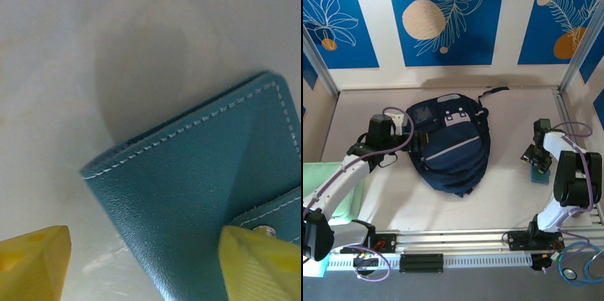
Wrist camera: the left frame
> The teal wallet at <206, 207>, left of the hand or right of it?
Right
